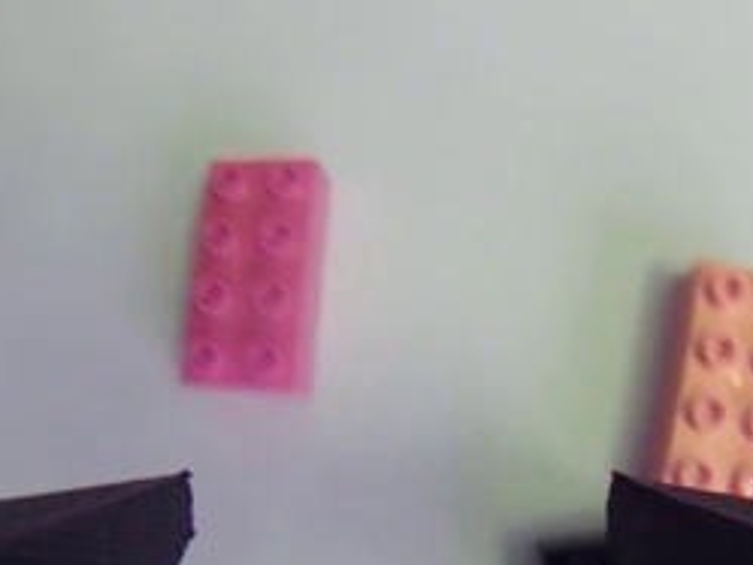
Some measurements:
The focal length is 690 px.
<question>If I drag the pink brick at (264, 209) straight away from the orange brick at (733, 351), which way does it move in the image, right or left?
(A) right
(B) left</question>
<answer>B</answer>
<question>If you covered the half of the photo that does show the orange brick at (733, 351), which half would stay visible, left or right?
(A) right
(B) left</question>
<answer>B</answer>
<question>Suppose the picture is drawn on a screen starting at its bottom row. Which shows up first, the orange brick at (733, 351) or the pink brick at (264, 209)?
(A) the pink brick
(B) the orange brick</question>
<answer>B</answer>
